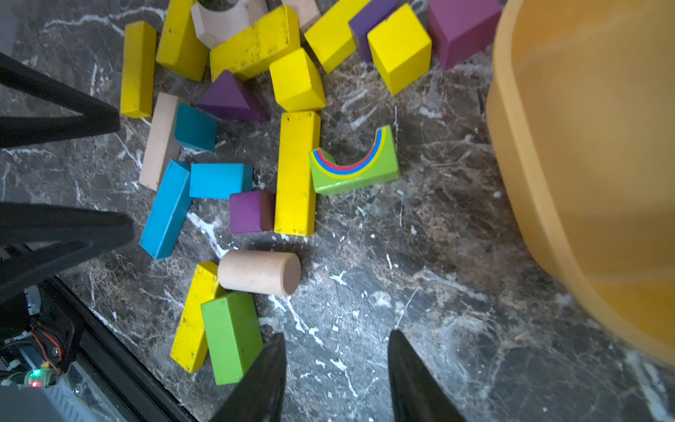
Annotating this image, I draw a line starting at the yellow block at pixel 247,55 and ending at the gripper. Does it head right or left?
=> Right.
When the wrist drifts right in the image from above the cube at pixel 399,40, is it going toward or away from the yellow block at pixel 247,55?
=> Away from.
Which side of the wooden cylinder at pixel 254,271, left or right, should a spoon go if it must sit between the wooden cylinder at pixel 254,271 and the cube at pixel 399,40 in the picture?
=> Right.
